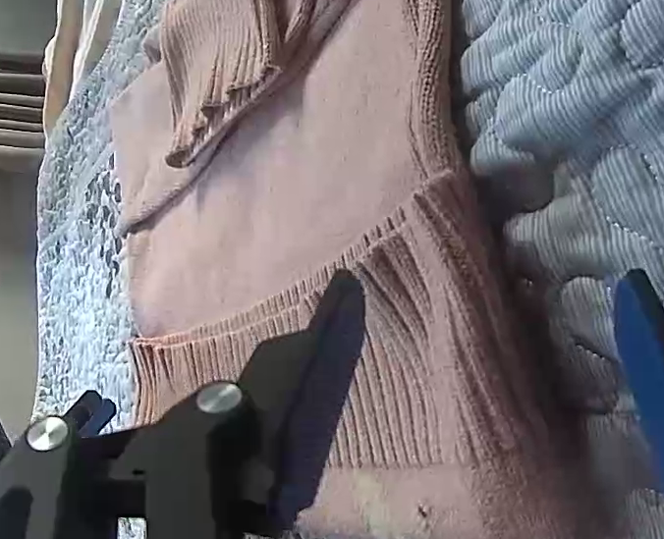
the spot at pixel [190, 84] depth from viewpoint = 44.3 cm
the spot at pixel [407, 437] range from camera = 21.5 cm
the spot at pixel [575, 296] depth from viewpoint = 15.9 cm
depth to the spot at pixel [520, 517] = 15.9 cm
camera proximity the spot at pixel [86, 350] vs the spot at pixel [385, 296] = the spot at pixel [385, 296]
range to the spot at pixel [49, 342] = 98.6 cm
